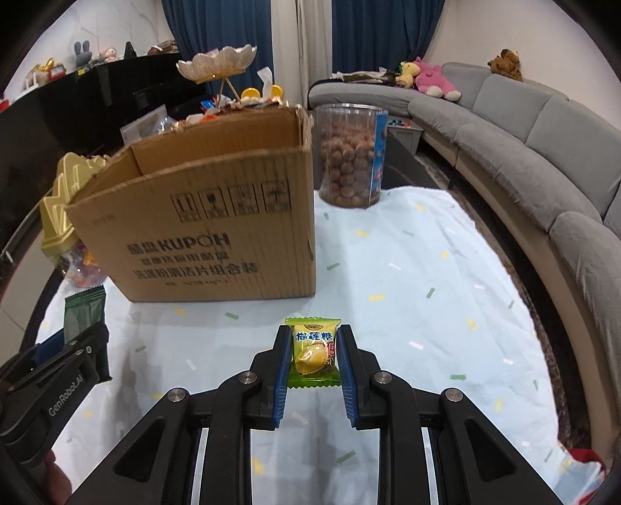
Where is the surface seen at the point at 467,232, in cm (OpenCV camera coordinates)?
(22.4, -5.1, 29.4)

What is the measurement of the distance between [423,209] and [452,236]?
6.4 cm

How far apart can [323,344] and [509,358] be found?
8.38 inches

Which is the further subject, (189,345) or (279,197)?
(189,345)

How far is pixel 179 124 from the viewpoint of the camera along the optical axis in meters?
0.404

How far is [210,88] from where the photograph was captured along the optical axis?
70.81 inches

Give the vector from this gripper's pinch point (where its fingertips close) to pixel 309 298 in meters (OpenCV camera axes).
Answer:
(-0.006, -0.005, 0.109)

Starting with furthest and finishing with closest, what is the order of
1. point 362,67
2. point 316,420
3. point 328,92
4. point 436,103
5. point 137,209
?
1. point 362,67
2. point 328,92
3. point 436,103
4. point 316,420
5. point 137,209

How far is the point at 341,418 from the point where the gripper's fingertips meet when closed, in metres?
0.090

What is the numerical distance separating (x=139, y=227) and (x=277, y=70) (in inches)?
98.45

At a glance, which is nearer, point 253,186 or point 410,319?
point 253,186

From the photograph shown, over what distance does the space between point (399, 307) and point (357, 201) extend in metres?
0.169

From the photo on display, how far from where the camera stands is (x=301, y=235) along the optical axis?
0.568 ft

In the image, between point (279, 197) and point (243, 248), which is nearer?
point (279, 197)

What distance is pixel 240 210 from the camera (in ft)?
0.496

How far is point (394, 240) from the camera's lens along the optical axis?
28.9 cm

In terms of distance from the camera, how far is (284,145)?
0.251 m

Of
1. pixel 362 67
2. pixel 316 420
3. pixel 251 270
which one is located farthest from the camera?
pixel 362 67

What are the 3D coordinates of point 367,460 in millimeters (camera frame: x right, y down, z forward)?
(40, 146, 134)

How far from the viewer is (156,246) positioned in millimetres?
169

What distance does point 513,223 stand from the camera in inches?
26.50

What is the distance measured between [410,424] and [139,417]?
0.774 feet

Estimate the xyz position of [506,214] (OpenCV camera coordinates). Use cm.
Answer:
(76.8, -21.0, 71.2)

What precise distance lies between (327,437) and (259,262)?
151mm

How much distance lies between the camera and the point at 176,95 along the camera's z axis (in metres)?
1.387

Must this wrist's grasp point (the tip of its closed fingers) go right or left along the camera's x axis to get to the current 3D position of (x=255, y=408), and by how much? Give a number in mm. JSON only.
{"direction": "left", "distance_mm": 19}

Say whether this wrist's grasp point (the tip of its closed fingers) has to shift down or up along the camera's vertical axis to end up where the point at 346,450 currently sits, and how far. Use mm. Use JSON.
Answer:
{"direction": "down", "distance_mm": 102}
